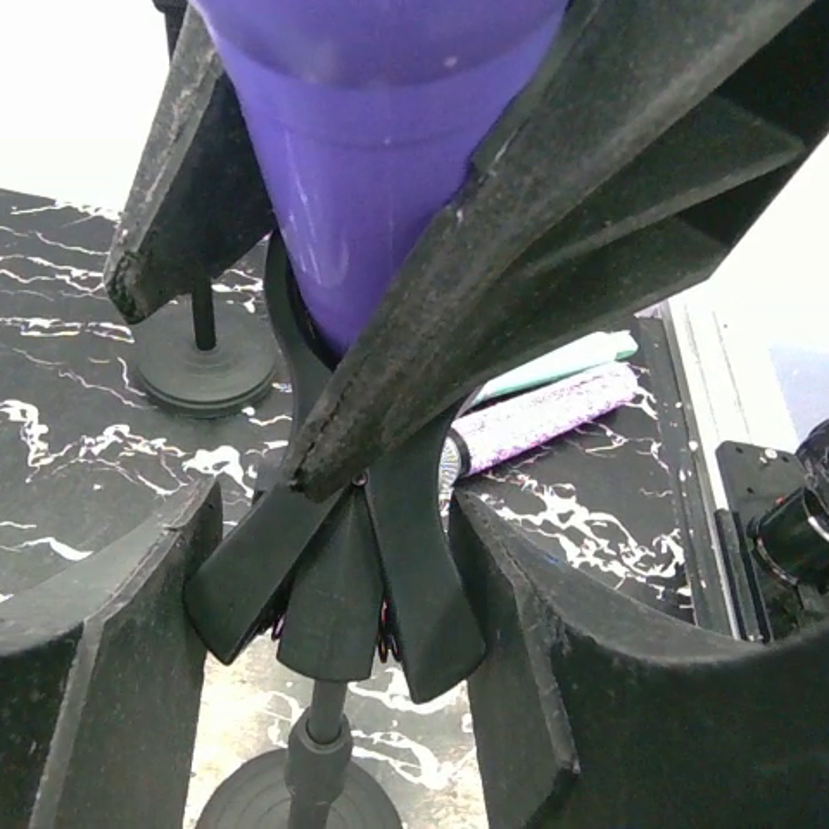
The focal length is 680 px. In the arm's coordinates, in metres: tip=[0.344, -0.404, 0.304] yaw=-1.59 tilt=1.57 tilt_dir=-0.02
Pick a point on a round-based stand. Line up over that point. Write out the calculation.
Round-based stand: pixel (251, 798)
Going straight down, the gripper lands at: (336, 502)
Offset right in the picture ≈ -0.013 m
Offset up in the picture ≈ -0.005 m
Picture right, in the arm's axes = (cos(yaw), sin(yaw)) = (cos(-1.59), sin(-1.59)) = (-0.019, -1.000)
Picture up, in the arm's axes = (-sin(yaw), cos(yaw)) = (1.000, -0.019)
Move = offset right × picture right + offset up × picture up = -0.013 × (-0.019, -1.000) + (-0.005) × (1.000, -0.019) = (-0.005, 0.013) m
New position = tip + move = (0.344, -0.404) + (-0.005, 0.013) = (0.339, -0.391) m
Length of the move = √((-0.005)² + 0.013²) = 0.014 m
Lined up before moving (within 0.02 m)? 0.014 < 0.02, so yes
